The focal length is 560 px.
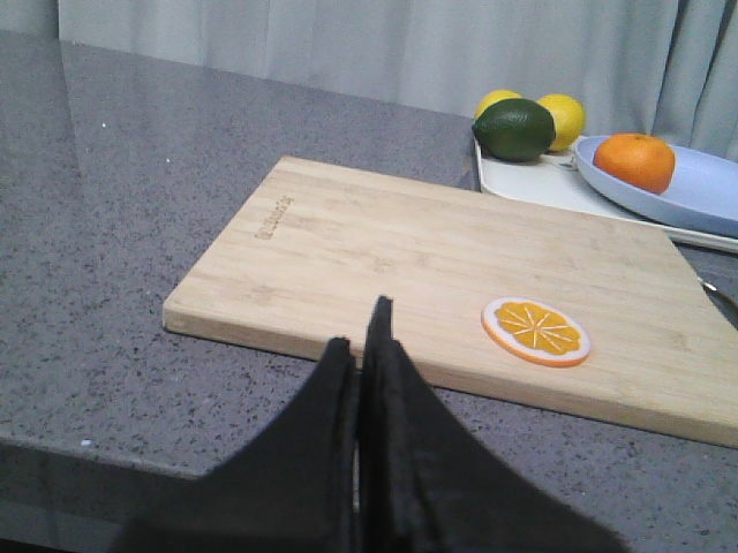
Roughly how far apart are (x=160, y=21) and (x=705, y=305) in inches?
28.20

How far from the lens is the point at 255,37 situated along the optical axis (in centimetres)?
75.3

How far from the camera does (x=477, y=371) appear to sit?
27.9cm

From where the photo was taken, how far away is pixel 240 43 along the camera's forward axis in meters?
0.759

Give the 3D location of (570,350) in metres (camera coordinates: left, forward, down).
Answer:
(-0.104, 0.295, 0.052)

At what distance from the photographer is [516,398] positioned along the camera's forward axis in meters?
0.282

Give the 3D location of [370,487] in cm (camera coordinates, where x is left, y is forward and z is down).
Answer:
(0.0, 9.4, 3.9)

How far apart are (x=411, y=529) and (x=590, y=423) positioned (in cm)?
24.6

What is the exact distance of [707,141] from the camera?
0.761 meters

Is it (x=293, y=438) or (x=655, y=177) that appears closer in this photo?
(x=293, y=438)

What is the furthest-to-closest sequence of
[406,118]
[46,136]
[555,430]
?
[406,118], [46,136], [555,430]

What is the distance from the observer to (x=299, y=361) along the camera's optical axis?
0.286m

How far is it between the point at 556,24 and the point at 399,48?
19.7cm

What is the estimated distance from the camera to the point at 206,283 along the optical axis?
0.997 ft

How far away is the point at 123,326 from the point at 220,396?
0.234 ft

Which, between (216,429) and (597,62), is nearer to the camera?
(216,429)

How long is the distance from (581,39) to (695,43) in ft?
0.441

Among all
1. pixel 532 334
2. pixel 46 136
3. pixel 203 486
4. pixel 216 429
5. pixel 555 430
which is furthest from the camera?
pixel 46 136

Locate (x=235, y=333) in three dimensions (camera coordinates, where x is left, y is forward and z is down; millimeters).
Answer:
(67, 285, 42)

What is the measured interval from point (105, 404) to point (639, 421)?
248 mm

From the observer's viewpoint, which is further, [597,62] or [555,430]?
[597,62]

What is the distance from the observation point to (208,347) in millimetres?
285

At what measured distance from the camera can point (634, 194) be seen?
0.501m
